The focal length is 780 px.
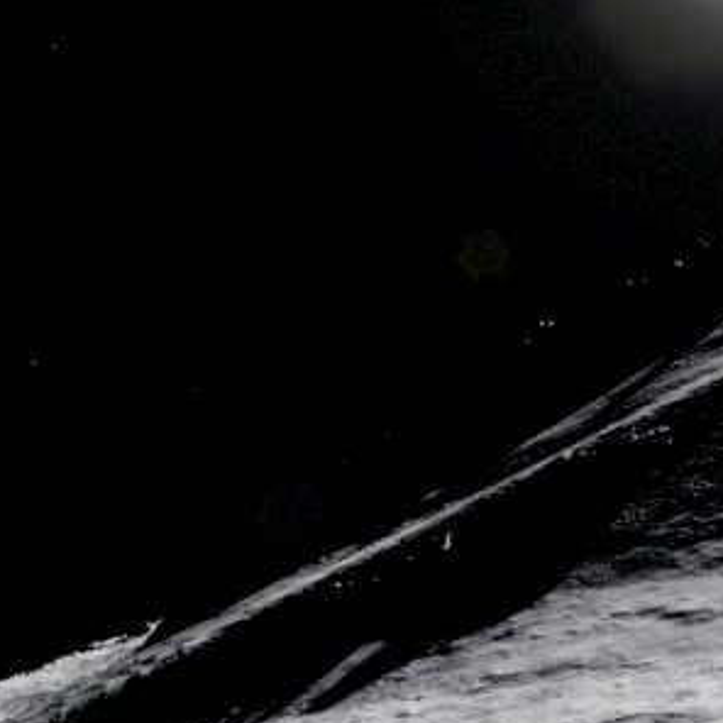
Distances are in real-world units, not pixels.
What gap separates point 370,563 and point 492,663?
42.6 ft

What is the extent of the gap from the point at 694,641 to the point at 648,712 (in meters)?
2.21

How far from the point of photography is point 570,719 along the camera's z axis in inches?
353

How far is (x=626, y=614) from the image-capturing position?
12.4 m

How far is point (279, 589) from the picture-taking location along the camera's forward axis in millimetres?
37508

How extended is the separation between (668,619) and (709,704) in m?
3.74

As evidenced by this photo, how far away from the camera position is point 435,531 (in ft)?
83.7

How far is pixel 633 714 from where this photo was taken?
27.1ft

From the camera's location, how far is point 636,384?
44.3m

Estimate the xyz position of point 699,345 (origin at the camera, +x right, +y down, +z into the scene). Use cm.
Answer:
(2042, -85, 4582)

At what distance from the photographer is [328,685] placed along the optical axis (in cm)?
1761

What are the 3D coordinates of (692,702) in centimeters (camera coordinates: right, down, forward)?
(348, 357, 795)

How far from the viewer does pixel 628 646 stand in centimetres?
1092

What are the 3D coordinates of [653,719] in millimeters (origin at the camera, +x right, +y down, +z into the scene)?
(3045, 3720, 7902)

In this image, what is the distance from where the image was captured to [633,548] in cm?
1572
